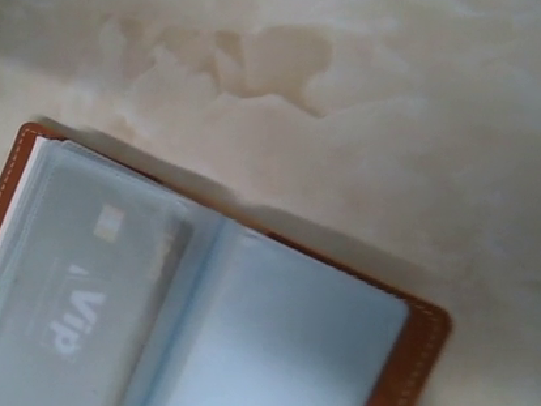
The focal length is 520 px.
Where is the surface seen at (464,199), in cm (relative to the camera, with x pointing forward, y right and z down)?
(15.9, 5.7, -0.1)

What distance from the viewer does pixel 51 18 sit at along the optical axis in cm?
18.9

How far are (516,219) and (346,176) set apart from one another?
0.165 feet

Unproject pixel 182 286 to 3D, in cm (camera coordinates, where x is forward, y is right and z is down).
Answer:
(16.0, -2.8, 2.7)

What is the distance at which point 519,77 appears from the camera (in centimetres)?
16.0

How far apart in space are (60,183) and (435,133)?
122 mm

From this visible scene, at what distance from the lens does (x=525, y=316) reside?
0.153 meters

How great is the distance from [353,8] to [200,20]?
51 millimetres

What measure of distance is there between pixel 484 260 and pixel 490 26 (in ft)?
0.227

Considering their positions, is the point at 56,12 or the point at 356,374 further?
the point at 56,12

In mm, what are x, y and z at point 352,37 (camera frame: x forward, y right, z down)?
(169, 25, -52)

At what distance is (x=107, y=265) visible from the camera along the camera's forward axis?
16.4cm

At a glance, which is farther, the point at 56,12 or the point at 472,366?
the point at 56,12

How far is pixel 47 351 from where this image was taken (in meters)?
0.164

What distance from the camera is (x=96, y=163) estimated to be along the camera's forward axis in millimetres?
169

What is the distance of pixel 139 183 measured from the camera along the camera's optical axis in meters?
0.165

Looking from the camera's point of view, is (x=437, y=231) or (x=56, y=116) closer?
(x=437, y=231)

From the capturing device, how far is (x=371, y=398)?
0.485 feet

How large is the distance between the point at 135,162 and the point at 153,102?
2.2cm

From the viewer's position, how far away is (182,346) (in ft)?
0.517

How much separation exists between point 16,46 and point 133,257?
0.097 m
